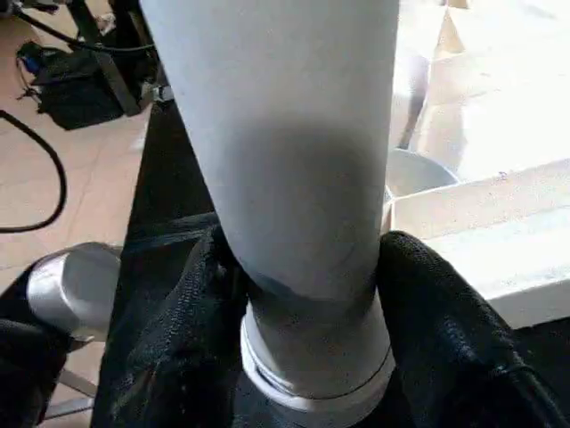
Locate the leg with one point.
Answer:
(285, 134)

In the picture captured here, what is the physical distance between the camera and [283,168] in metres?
0.063

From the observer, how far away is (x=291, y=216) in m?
0.069

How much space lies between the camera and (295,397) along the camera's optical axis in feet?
0.385

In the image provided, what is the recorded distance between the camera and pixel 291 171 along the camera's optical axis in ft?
0.208

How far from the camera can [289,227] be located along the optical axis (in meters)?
0.071

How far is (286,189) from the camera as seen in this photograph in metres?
0.066

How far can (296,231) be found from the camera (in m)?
0.072

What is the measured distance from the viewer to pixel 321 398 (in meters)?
0.116

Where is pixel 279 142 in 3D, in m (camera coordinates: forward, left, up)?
(0.059, 0.001, 0.013)
